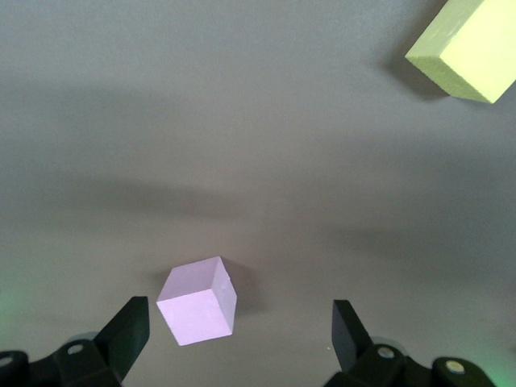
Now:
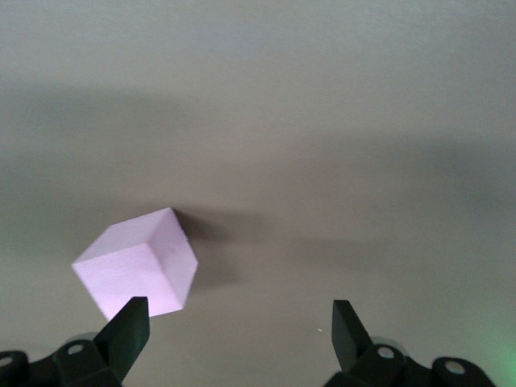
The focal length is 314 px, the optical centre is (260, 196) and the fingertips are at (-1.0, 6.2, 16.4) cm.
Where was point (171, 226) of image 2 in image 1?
[221, 272]
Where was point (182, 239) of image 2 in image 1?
[227, 279]
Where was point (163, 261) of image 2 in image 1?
[219, 300]
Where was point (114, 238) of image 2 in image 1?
[182, 281]
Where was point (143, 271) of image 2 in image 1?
[206, 309]
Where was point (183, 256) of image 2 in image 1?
[229, 293]
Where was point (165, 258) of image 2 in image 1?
[220, 297]
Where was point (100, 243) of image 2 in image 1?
[171, 284]
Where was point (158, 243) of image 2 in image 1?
[216, 287]
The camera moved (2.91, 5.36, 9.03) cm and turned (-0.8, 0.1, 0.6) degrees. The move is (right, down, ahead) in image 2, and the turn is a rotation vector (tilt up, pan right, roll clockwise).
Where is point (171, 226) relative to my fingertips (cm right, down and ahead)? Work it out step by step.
Same point in image 1: (221, 272)
Lens distortion: small
Without the rotation = (221, 272) rotated by (0.8, -0.1, -0.6) degrees = (221, 268)
Disparity in x = 221 − 171 = 50 px
Pixels from centre = 221 − 260 = -39 px
Depth = (focal length × move right − pixels from centre × move ahead) ÷ disparity = (314 × 2.91 − (-39) × 9.03) ÷ 50 = (913.74 − (-352.17)) ÷ 50 = 1265.91 ÷ 50 = 25.3 cm
Right of the camera = (x − centre x) × depth ÷ focal length = (171 − 260) × 25.3 ÷ 314 = -7.2 cm
Down from the camera = (y − centre y) × depth ÷ focal length = (226 − 196) × 25.3 ÷ 314 = 2.4 cm
From the fingertips = (right, down, depth) − fingertips = (-7.2, 2.4, 25.3) − (-1.0, 6.2, 16.4) = (-6.2, -3.8, 8.9) cm
If I closed now, would that point be between the fingertips? no
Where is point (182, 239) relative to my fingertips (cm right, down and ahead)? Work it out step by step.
Same point in image 1: (227, 279)
Lens distortion: small
Without the rotation = (227, 279) rotated by (0.8, -0.1, -0.6) degrees = (227, 275)
Disparity in x = 227 − 182 = 45 px
Pixels from centre = 227 − 260 = -33 px
Depth = (focal length × move right − pixels from centre × move ahead) ÷ disparity = (314 × 2.91 − (-33) × 9.03) ÷ 45 = (913.74 − (-297.99)) ÷ 45 = 1211.73 ÷ 45 = 26.9 cm
Right of the camera = (x − centre x) × depth ÷ focal length = (182 − 260) × 26.9 ÷ 314 = -6.7 cm
Down from the camera = (y − centre y) × depth ÷ focal length = (239 − 196) × 26.9 ÷ 314 = 3.7 cm
From the fingertips = (right, down, depth) − fingertips = (-6.7, 3.7, 26.9) − (-1.0, 6.2, 16.4) = (-5.7, -2.5, 10.5) cm
If I closed now, would that point be between the fingertips? no
